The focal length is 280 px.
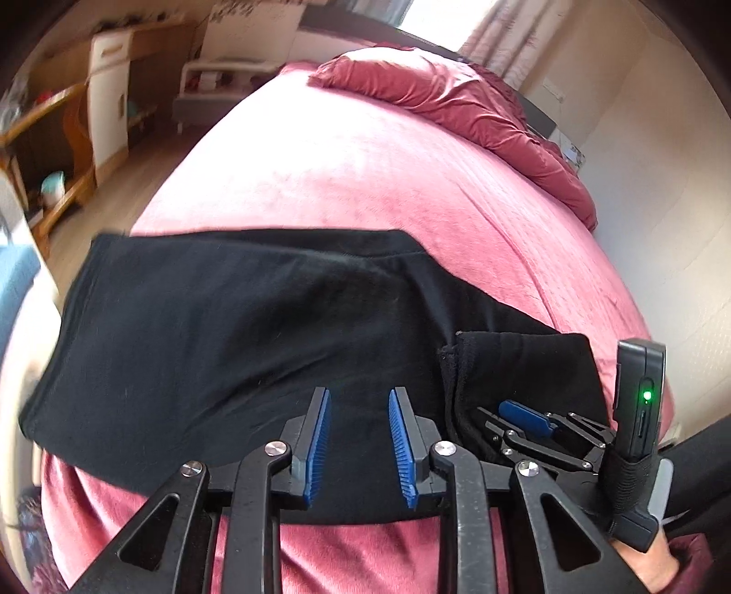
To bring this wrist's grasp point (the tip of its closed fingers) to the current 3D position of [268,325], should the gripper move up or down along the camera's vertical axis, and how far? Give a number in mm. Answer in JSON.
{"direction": "up", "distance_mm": 29}

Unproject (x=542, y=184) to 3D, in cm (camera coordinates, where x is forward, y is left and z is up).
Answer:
(100.8, -86.4, 62.7)

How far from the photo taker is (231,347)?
184 mm

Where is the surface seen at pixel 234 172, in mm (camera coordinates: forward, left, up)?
(317, 169, 196)

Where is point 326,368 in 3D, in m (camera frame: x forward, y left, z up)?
(0.200, 0.024, -0.037)

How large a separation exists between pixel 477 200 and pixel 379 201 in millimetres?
264

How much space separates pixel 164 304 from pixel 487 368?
275 millimetres

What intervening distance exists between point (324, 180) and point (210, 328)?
0.268 m

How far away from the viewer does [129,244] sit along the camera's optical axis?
7.55 inches

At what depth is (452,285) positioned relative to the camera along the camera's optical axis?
28.0 centimetres

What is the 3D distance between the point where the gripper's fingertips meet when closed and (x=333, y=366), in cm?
7.3

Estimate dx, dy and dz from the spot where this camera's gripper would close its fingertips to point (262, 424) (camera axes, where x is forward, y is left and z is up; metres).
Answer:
(0.042, 0.066, -0.038)

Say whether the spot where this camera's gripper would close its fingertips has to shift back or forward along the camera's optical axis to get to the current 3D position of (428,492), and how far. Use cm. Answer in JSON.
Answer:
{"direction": "back", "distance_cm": 6.5}

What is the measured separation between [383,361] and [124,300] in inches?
8.58

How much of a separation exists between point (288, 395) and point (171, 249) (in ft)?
0.538

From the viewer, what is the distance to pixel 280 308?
8.16 inches

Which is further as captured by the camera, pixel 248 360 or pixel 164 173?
pixel 164 173

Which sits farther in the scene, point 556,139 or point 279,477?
point 556,139

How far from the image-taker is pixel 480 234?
41.5 centimetres

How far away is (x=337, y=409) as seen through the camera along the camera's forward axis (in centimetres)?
19.2

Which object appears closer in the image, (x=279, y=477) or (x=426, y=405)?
(x=279, y=477)

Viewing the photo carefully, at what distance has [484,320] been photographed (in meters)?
0.276

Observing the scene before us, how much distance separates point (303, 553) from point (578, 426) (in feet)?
0.763

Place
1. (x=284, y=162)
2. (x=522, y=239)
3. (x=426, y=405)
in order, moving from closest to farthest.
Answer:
(x=426, y=405), (x=284, y=162), (x=522, y=239)

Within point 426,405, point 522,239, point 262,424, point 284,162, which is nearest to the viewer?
point 262,424

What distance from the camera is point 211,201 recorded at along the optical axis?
27.6 centimetres

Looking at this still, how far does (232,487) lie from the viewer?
6.3cm
